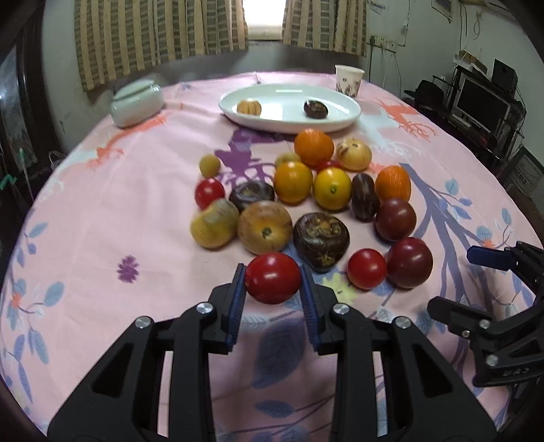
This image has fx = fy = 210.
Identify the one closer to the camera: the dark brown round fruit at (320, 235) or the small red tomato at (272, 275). The small red tomato.
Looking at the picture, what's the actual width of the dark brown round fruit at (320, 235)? 4.3 centimeters.
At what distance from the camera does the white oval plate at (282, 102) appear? 39.0 centimeters.
